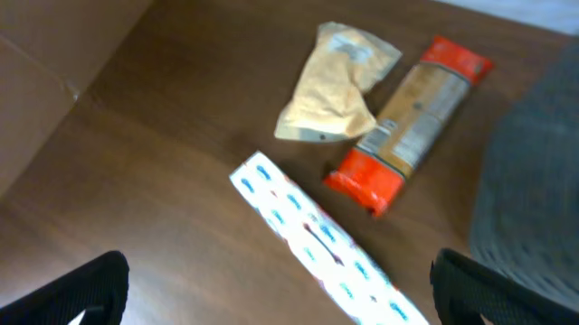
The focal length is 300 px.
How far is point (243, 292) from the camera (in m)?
0.39
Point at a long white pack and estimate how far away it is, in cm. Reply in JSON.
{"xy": [355, 283], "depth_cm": 31.4}
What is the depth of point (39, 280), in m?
0.42
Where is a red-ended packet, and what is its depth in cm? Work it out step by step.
Position in the image: (381, 162)
Endpoints: (386, 106), (433, 142)
Apparent size = √((433 - 386)² + (142 - 106)²) = 59 px
True size ≈ 8.3 cm
Depth = focal length · true size / apparent size = 300 · 8.3 / 59 = 42.2 cm
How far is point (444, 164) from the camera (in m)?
0.42
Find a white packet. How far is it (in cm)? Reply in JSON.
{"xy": [327, 116], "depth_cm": 43.3}
